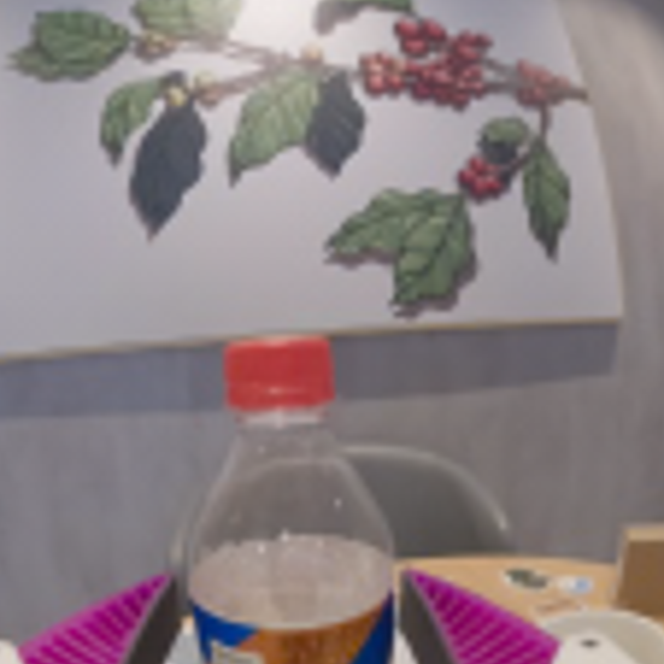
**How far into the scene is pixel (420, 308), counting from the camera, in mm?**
That's 1247 mm.

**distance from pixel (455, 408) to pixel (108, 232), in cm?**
97.0 cm

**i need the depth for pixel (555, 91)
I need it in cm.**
Pixel (555, 91) sits about 132.7 cm away.

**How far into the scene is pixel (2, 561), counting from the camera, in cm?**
Looks like 113.9 cm.

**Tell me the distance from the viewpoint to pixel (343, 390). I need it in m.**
Roughly 1.243 m from the viewpoint.

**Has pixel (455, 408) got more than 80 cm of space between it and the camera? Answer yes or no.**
yes

